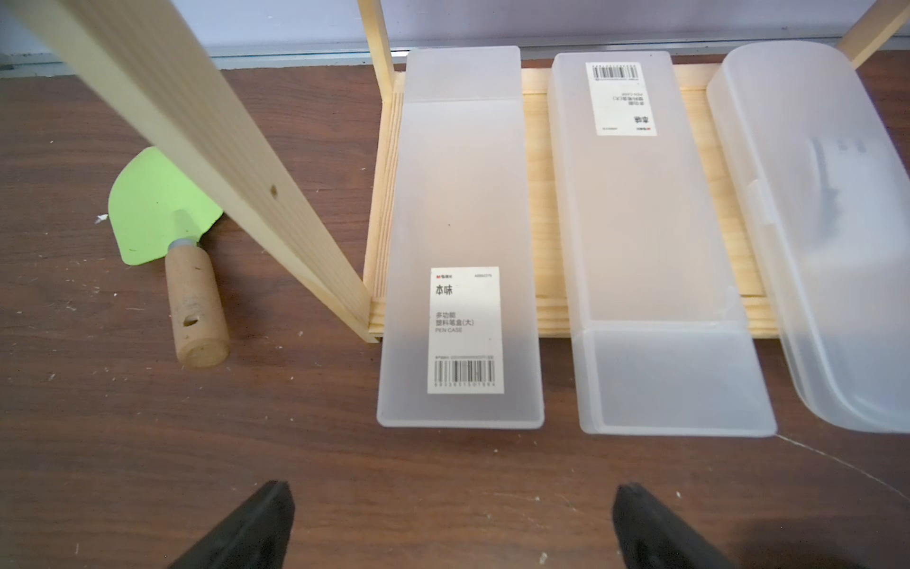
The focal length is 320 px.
### How big is the white paper label at (x=466, y=315) along its longest side?
a) 21 cm
b) 11 cm
c) 5 cm
c

### Teleop here, how wide is the white paper label at (x=466, y=315) so I can set the jaws?
a) 3 cm
b) 2 cm
a

### What distance separates the green spatula from the camera?
a) 12 cm
b) 3 cm
c) 23 cm
d) 6 cm
c

### Out of the barcode label at (x=605, y=69) and the white paper label at (x=466, y=315), which one is the farther away?
a) the barcode label
b) the white paper label
a

